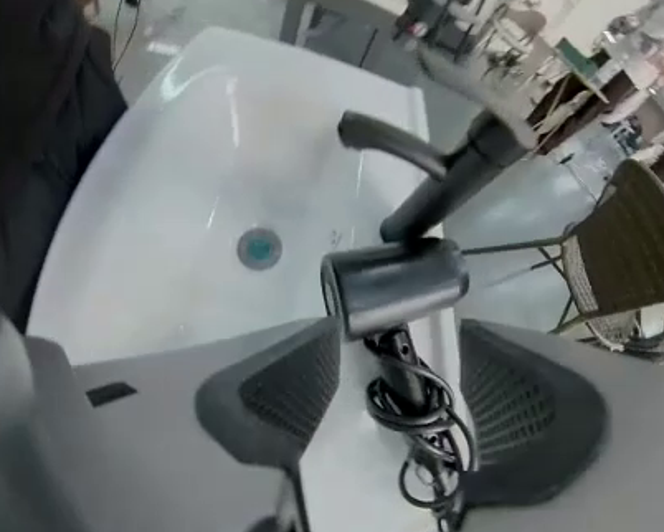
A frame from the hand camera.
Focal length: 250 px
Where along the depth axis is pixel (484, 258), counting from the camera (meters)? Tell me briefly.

0.952 meters from the camera.

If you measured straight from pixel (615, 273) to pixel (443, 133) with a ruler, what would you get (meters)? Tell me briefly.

Looks like 1.139 meters.

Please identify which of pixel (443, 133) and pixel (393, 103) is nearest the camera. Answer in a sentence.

That would be pixel (393, 103).

